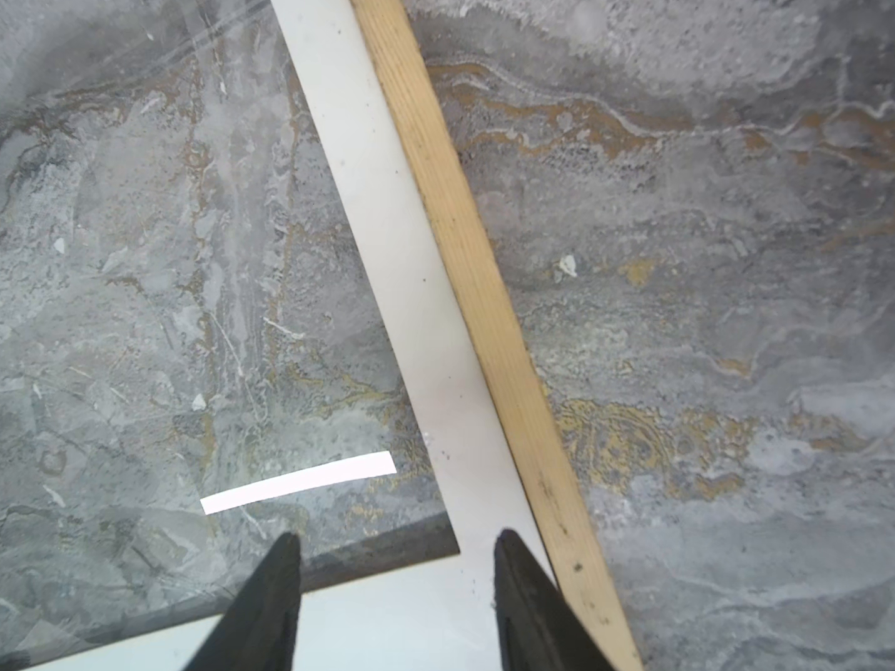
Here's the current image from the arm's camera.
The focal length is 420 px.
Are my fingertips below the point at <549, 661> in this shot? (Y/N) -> N
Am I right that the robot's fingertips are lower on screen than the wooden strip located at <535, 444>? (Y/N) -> Y
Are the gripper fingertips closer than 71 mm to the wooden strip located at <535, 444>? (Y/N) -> Y
